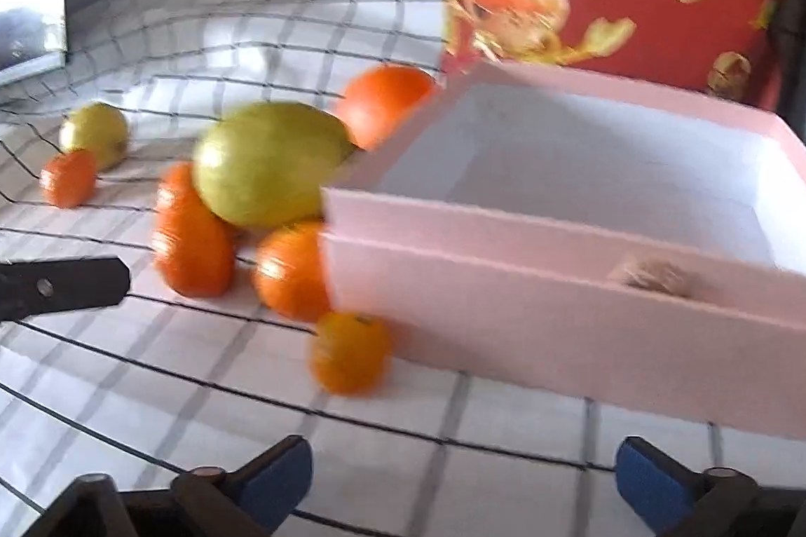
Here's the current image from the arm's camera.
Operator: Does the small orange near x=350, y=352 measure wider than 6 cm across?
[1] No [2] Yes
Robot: 1
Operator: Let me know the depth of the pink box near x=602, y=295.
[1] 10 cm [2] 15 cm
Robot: 2
